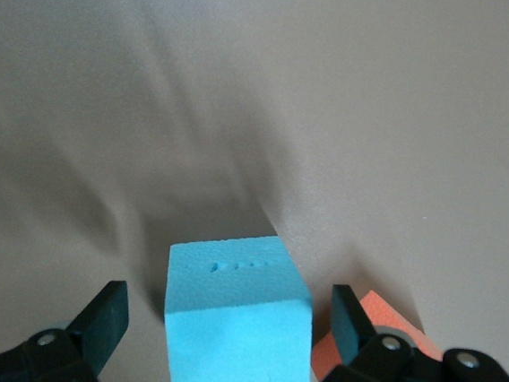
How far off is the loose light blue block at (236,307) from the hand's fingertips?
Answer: 3.2cm
